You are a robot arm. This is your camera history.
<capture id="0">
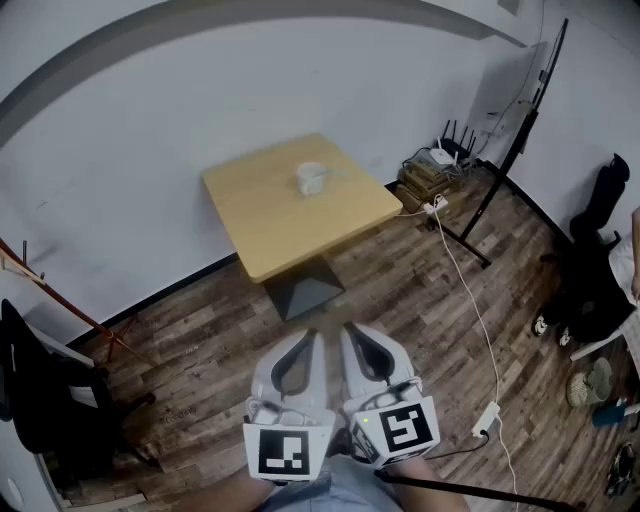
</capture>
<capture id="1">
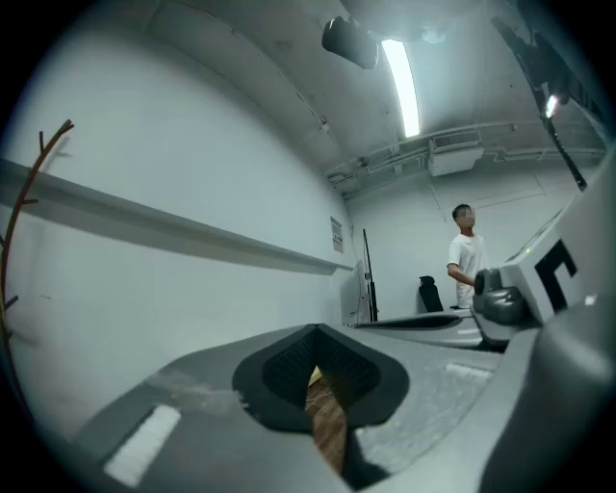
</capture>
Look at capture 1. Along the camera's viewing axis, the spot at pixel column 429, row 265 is 1.83 m out.
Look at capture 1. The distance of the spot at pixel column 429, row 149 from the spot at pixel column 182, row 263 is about 3.22 m.
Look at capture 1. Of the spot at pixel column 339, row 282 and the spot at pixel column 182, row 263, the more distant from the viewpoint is the spot at pixel column 339, row 282.
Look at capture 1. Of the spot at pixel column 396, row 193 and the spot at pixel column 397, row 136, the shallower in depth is the spot at pixel column 397, row 136.
